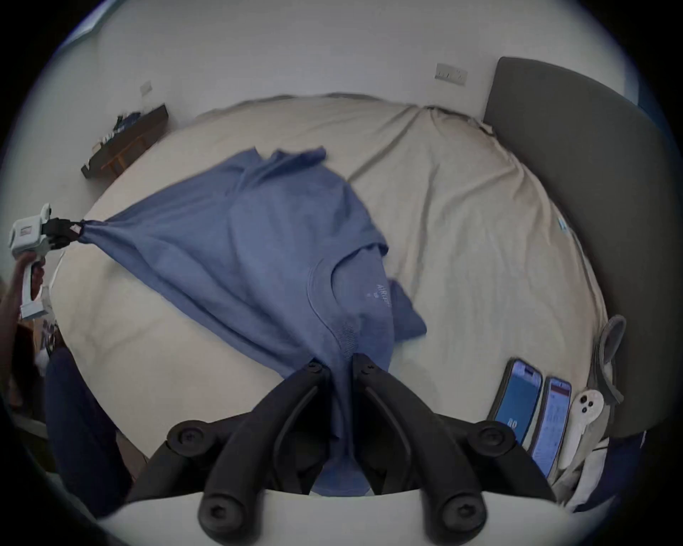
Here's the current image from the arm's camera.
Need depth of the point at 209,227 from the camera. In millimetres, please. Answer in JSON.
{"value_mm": 261}
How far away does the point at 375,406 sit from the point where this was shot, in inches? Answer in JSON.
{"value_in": 2.6}
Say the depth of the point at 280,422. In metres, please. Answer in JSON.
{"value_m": 0.053}
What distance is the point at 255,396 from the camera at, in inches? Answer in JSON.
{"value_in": 6.4}
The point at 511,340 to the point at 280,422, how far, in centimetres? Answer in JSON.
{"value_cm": 27.9}
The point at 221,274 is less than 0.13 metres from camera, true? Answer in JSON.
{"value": false}
